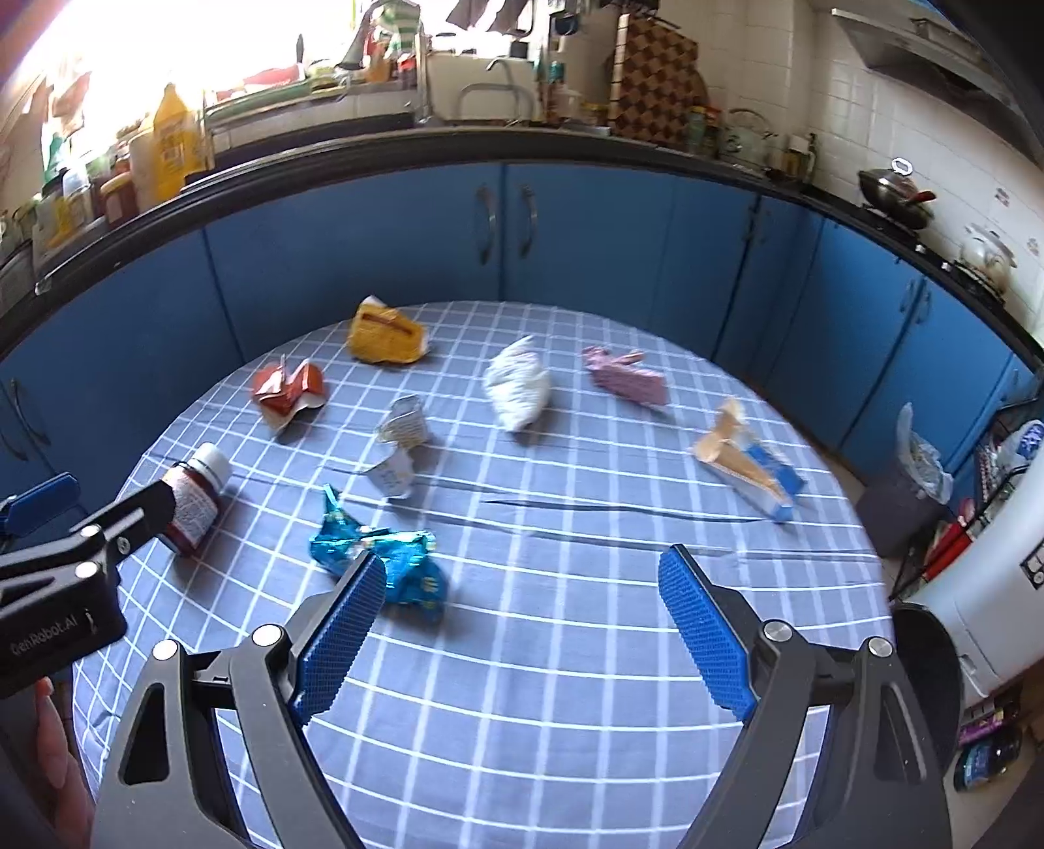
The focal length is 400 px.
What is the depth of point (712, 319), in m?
0.969
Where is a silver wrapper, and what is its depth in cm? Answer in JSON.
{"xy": [397, 450], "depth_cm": 21.7}
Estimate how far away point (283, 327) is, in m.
0.412
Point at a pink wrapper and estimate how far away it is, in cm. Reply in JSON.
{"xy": [627, 379], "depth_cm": 28.8}
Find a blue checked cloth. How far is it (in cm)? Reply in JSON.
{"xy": [587, 653], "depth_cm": 17.1}
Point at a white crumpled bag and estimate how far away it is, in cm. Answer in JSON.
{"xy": [519, 384], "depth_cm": 27.1}
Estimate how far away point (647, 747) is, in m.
0.136
